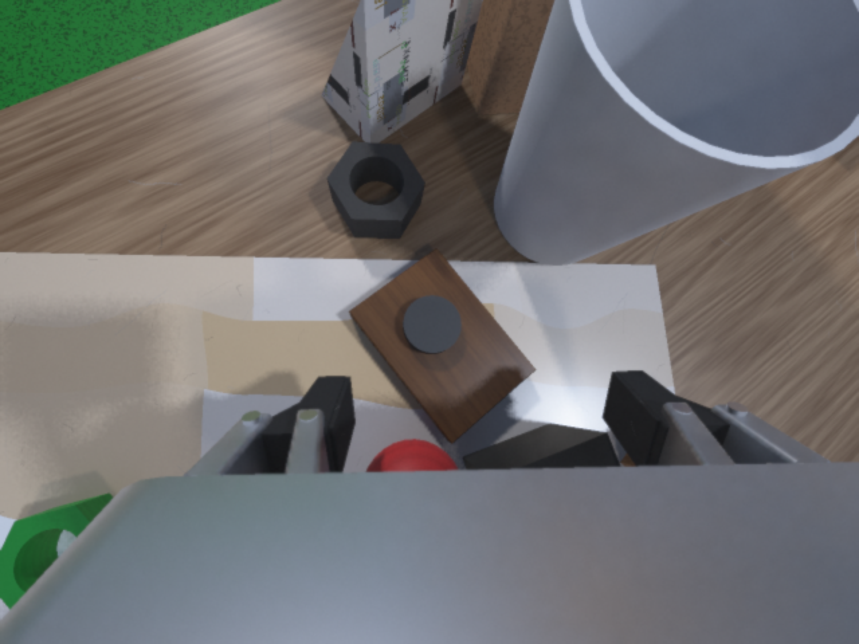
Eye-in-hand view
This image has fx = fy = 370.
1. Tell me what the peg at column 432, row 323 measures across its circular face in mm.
25
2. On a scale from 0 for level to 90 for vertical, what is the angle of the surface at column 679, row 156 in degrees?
83
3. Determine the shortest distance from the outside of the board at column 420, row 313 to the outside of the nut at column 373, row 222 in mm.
18
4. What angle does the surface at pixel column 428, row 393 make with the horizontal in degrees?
0
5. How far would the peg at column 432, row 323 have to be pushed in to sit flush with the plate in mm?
6
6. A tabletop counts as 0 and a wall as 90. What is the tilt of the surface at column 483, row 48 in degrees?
90
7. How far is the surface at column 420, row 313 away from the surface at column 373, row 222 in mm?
47
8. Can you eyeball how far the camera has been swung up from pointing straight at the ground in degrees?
13
